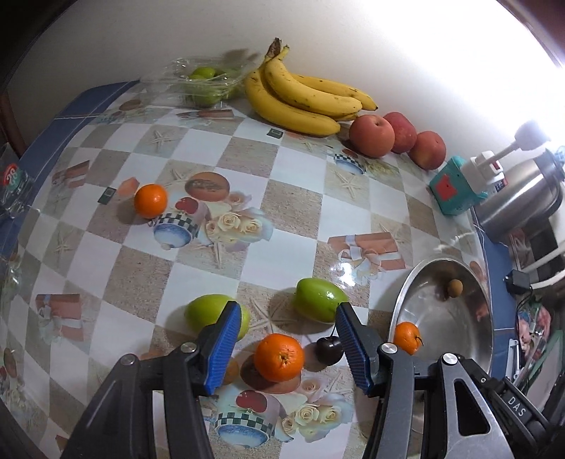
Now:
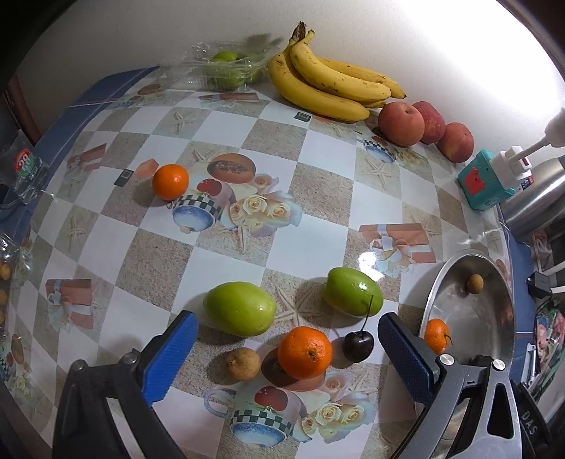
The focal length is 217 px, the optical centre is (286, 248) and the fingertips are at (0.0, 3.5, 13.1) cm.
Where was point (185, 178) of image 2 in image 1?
[164, 197]
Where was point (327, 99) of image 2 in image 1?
[299, 114]
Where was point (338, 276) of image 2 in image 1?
[305, 286]
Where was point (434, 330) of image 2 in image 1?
[404, 332]
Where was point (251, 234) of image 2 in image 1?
[226, 249]
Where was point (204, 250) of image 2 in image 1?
[184, 266]
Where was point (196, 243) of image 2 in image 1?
[175, 259]
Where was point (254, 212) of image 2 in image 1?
[228, 228]
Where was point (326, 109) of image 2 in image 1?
[298, 125]
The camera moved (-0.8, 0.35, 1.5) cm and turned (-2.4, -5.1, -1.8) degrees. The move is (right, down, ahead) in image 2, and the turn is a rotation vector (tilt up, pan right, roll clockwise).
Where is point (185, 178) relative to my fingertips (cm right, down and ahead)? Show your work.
Same point in image 1: (164, 197)
Lens distortion: too large to triangulate
Depth by eye ≈ 17.7 cm
Right of the camera ≈ -9.2 cm
Down from the camera ≈ -6.5 cm
Offset = (right, down, depth) - fingertips = (-9.2, -6.5, 17.7) - (0.0, 3.5, 13.1) = (-9.2, -10.0, 4.6) cm
Would the fingertips close on that exact spot? no
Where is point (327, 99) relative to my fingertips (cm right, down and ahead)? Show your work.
Same point in image 1: (299, 114)
Lens distortion: too large to triangulate
Depth by eye ≈ 24.1 cm
Right of the camera ≈ 5.6 cm
Down from the camera ≈ -20.4 cm
Offset = (right, down, depth) - fingertips = (5.6, -20.4, 24.1) - (0.0, 3.5, 13.1) = (5.6, -23.9, 11.0) cm
Would the fingertips close on that exact spot? no
